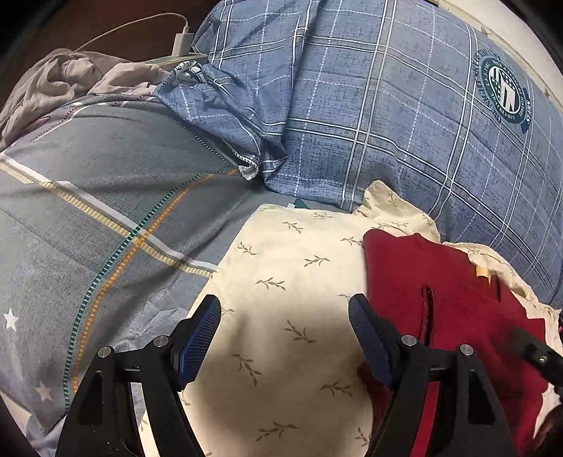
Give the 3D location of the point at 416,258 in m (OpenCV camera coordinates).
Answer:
(0.131, 0.019, 0.186)

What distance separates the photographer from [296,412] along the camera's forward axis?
10.9 cm

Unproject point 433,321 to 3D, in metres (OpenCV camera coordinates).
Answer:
(0.129, 0.071, 0.145)

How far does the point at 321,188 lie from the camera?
1.000 ft

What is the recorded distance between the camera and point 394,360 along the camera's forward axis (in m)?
0.06

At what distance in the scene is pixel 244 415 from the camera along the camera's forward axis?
0.10 m

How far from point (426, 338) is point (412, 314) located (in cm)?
2.5

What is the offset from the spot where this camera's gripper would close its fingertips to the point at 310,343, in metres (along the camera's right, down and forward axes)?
(0.019, 0.042, 0.015)

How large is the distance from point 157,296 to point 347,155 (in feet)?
0.90

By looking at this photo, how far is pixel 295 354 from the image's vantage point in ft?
0.46

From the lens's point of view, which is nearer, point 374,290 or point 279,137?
point 374,290

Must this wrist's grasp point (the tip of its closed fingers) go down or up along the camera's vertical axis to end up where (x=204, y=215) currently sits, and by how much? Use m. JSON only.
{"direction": "up", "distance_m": 0.060}

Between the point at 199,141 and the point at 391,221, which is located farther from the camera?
the point at 391,221

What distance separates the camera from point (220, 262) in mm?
204

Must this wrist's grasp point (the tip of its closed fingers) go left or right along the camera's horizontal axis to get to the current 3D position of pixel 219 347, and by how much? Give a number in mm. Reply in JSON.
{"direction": "left", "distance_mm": 48}

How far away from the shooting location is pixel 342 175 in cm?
28.3

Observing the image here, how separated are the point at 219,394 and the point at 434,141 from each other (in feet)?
1.19

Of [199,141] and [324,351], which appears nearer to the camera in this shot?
[324,351]

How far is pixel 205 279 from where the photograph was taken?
0.19 m

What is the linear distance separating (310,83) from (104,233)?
0.990 feet

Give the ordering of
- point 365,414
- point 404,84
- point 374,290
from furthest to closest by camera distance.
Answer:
point 404,84 > point 374,290 > point 365,414

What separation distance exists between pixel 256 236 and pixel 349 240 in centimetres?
9.9

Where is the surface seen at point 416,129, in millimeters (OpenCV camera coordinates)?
(178, -149, 225)

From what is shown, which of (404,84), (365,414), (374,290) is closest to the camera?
(365,414)

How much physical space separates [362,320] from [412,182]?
239mm

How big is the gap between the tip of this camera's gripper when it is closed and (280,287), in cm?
5.2

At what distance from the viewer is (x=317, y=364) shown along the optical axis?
134 millimetres
